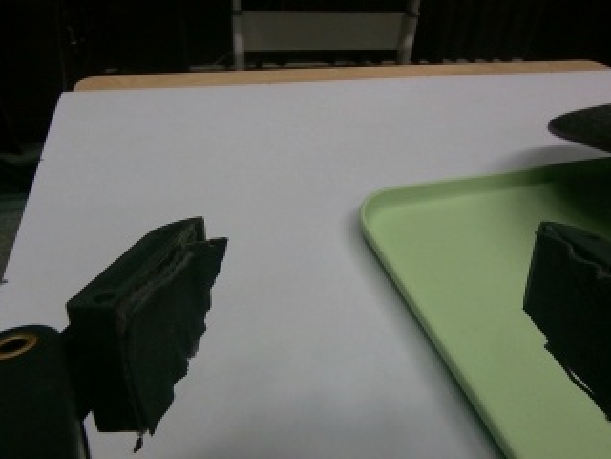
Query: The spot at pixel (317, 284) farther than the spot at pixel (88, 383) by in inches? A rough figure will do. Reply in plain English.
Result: by 6 inches
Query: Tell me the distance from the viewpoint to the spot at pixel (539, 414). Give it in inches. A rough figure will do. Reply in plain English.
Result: I'd say 7 inches.
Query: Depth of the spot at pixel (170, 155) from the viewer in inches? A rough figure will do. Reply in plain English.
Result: Depth: 13 inches.
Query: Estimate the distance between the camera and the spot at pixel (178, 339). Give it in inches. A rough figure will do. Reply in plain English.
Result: It's roughly 3 inches from the lens.
